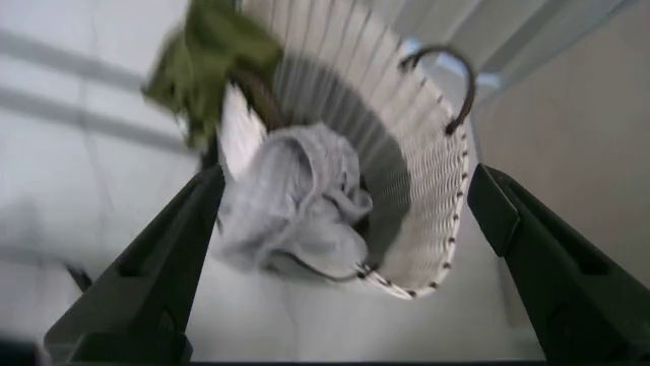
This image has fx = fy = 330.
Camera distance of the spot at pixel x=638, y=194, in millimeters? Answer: about 695 mm
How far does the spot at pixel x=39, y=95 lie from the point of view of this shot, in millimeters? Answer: about 740 mm
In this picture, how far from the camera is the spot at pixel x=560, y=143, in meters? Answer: about 0.88 m
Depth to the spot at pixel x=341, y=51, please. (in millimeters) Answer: about 600 mm
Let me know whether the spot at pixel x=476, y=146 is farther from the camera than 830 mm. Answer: yep
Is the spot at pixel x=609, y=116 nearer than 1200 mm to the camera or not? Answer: yep
